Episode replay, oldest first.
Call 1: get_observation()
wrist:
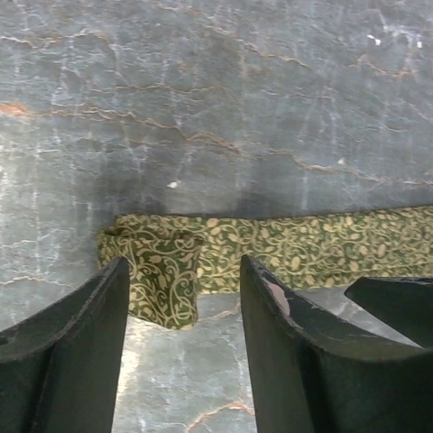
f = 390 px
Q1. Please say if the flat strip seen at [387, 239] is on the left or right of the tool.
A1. right

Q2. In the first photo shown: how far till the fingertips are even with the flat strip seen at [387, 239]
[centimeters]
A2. 6.1 cm

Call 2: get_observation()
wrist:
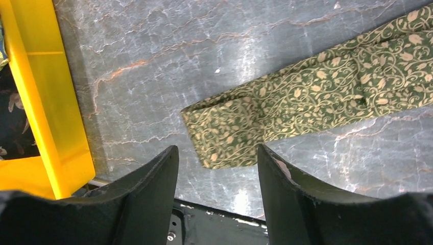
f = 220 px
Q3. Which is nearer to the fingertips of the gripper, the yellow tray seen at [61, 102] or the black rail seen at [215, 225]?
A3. the black rail

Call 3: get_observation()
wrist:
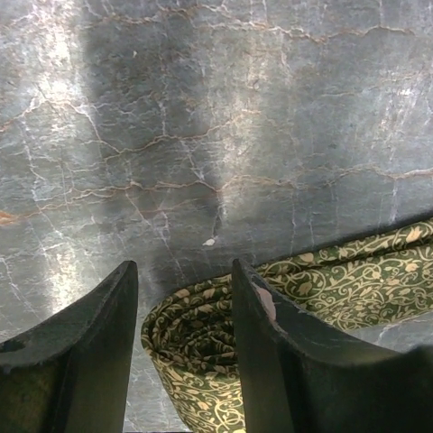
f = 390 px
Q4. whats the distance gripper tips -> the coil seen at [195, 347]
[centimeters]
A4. 4.0 cm

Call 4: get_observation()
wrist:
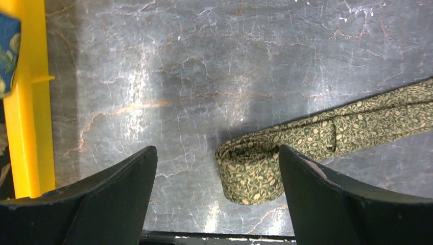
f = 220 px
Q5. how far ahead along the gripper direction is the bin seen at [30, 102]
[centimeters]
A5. 3.1 cm

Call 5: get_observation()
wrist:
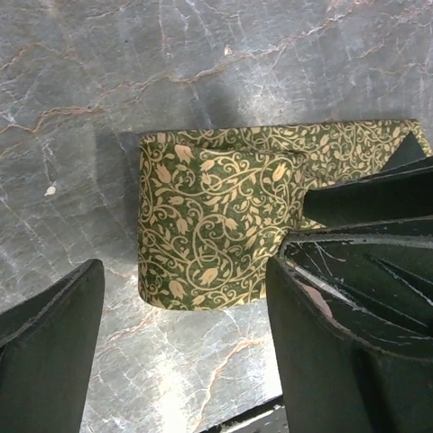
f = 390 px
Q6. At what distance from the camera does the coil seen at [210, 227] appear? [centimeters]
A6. 14.5 cm

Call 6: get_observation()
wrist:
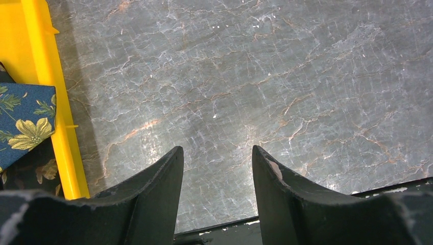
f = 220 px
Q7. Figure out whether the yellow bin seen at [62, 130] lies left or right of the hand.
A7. left

